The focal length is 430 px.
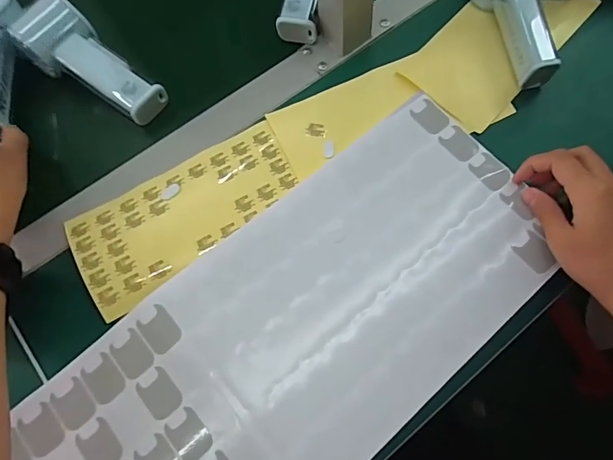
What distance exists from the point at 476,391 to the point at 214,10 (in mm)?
745

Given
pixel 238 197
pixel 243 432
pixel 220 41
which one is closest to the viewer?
pixel 243 432

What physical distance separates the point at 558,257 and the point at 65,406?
38.6 cm

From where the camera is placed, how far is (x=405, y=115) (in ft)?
1.288

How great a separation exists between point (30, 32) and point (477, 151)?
1.372 ft

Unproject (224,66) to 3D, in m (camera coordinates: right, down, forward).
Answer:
(-0.135, -0.276, 0.750)

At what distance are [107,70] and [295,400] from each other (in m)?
0.344

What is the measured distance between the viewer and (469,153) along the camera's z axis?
14.77 inches

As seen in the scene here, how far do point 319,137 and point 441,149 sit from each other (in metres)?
0.113

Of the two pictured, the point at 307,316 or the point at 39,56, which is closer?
the point at 307,316

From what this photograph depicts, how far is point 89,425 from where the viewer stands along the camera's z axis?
0.329 m

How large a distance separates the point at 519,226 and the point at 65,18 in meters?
0.453

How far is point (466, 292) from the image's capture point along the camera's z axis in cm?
33.9

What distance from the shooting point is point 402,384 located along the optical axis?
12.51 inches

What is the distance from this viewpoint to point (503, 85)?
41.2 centimetres

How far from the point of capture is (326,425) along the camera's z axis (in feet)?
1.027

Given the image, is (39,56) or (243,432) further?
(39,56)

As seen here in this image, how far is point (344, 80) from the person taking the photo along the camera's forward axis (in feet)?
1.421

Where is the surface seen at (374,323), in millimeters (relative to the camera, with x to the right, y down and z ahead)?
(54, 73, 336)

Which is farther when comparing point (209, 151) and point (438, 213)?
point (209, 151)

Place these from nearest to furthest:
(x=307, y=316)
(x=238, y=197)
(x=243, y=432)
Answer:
(x=243, y=432)
(x=307, y=316)
(x=238, y=197)

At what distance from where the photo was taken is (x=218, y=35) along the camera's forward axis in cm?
73.2

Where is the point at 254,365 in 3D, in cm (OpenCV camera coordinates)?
(-3.7, 10.1, 32.8)
